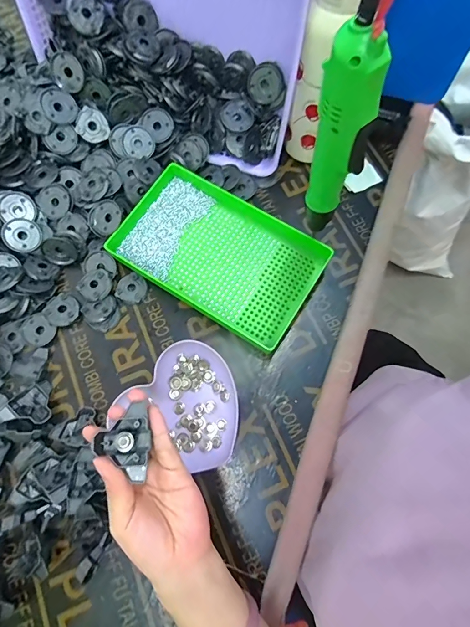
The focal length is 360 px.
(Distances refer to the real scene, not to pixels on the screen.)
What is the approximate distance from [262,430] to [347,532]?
0.434 feet

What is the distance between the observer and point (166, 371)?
0.433 m

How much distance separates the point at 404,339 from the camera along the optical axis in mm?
1102

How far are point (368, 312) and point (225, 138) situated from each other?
29.7cm

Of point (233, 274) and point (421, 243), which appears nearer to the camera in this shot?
point (233, 274)

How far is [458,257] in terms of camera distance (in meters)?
1.113

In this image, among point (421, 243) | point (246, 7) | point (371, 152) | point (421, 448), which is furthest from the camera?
point (421, 243)

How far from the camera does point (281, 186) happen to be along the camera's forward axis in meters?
0.511

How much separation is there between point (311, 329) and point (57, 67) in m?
0.451

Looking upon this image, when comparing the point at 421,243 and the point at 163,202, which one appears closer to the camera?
the point at 163,202

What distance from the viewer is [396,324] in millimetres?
1119

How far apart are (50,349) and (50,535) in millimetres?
204

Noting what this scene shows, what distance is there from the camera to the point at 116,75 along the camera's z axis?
48.0 cm

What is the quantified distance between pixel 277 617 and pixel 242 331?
290mm

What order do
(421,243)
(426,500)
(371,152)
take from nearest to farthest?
(426,500), (371,152), (421,243)

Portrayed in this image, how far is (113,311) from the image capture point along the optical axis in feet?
1.485

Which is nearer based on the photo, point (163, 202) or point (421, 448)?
point (421, 448)

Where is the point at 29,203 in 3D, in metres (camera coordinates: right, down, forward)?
(-0.265, -0.142, 0.467)

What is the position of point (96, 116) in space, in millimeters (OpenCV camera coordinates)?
(-178, -253, 464)

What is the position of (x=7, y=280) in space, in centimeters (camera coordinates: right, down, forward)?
(-27.7, -4.1, 44.0)

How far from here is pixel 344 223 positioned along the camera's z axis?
49.2cm

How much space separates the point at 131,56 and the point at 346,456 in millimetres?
531

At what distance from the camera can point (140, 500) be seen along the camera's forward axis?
0.302m
